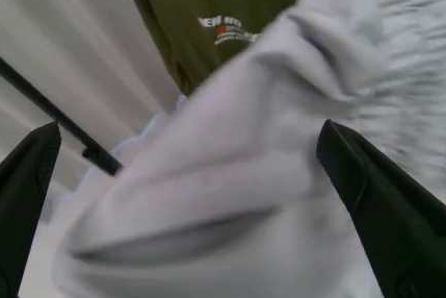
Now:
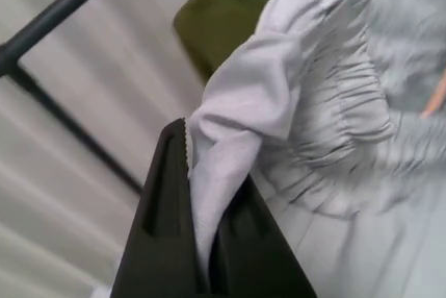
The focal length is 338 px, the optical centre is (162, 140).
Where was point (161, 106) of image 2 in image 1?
[90, 39]
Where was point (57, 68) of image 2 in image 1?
out of view
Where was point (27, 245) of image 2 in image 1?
out of view
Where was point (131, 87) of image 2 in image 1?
[58, 17]
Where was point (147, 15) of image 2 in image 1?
out of view
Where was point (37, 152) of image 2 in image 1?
out of view
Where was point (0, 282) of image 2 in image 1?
out of view
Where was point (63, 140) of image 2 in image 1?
out of view
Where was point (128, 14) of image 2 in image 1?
out of view
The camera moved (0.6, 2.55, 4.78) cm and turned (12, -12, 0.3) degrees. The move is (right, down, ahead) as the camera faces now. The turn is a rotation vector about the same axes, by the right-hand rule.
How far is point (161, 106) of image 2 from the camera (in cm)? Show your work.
Same point in image 1: (90, 39)
Lens distortion: small
With the camera's turn undone = (90, 39) rotated by (-12, 12, -0.3) degrees = (163, 114)
Parallax in y = 114 - 106 = 8 px, too small to triangulate
Depth ≈ 123.1 cm
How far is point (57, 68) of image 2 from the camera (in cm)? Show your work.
Same point in image 1: out of view, so can't triangulate
Depth ≈ 105.0 cm
